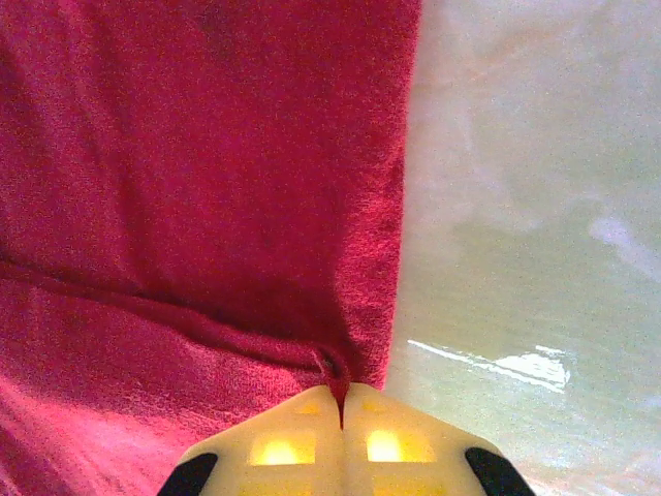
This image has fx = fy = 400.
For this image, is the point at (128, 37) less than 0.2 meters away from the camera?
yes
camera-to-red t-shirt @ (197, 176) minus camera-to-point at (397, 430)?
0.038 meters
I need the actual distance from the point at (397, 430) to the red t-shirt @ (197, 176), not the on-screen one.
0.080 meters
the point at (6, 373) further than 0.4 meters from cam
no
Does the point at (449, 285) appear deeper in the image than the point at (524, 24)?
yes
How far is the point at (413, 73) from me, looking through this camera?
0.082 meters
